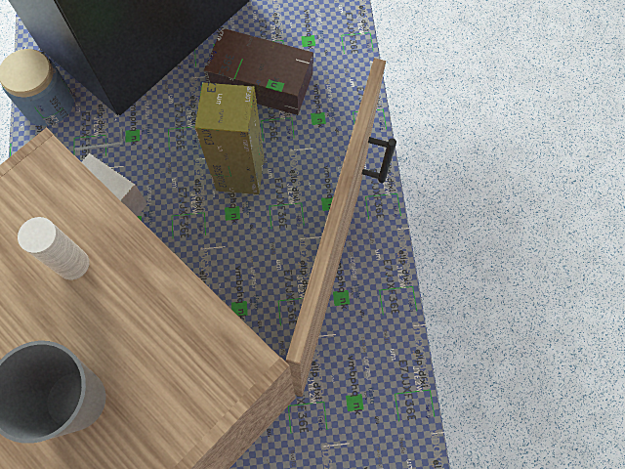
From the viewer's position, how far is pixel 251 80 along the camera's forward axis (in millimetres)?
1030

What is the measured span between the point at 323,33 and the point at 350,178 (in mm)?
577

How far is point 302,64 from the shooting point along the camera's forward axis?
3.415 feet

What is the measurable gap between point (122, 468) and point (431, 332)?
120.5 centimetres

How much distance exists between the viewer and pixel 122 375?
1.899 ft

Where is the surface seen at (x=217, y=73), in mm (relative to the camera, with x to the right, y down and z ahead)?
(-156, -264, 1034)

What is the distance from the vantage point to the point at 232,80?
1038 millimetres

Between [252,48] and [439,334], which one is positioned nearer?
[252,48]

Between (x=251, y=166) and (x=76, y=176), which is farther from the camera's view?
(x=251, y=166)

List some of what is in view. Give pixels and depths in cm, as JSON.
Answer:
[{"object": "box", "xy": [262, 68], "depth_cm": 103.8}, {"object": "cup", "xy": [46, 393], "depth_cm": 56.4}]

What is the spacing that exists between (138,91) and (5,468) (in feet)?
2.252

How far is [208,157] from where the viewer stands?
91.5cm

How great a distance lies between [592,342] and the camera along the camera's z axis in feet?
5.425

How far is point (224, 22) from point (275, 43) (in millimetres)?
145

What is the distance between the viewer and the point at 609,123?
1.867 metres

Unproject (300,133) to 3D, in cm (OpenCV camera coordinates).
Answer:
(-2.1, -17.2, 106.9)

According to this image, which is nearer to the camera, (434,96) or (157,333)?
(157,333)

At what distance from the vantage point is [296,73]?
1035 mm
